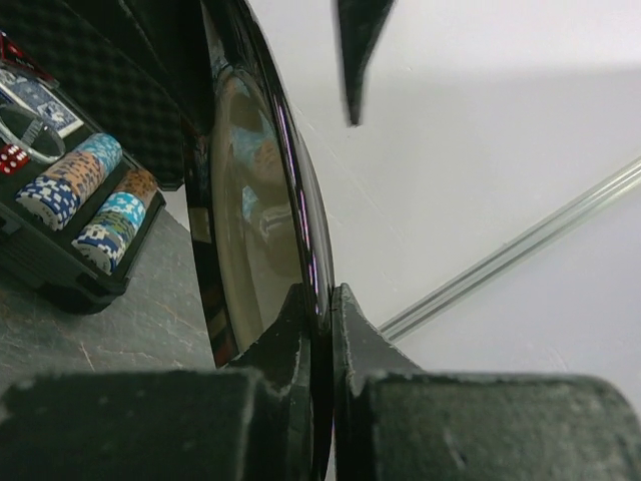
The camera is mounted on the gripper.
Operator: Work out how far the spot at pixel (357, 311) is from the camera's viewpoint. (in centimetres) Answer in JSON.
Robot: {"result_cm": 11.4}
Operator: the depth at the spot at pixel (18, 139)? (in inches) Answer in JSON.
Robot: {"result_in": 13.9}
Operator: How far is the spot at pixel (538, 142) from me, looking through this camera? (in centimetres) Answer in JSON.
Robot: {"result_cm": 66.6}
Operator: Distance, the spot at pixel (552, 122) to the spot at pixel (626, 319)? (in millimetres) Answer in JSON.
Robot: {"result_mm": 330}
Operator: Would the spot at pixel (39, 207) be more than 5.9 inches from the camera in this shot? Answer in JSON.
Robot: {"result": true}
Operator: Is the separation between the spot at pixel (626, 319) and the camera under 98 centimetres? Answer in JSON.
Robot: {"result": true}
